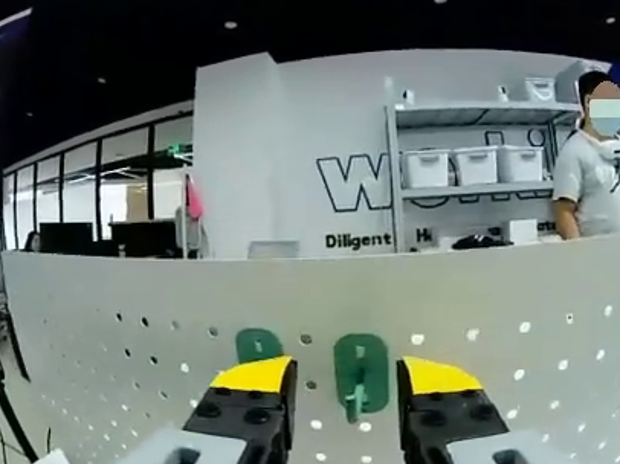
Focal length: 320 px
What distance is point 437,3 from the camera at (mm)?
1880 millimetres
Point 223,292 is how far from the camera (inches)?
6.1 inches
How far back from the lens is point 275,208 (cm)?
264.0 centimetres
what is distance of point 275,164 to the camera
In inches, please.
104.2 inches
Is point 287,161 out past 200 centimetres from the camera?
yes
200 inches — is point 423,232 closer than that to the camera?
yes
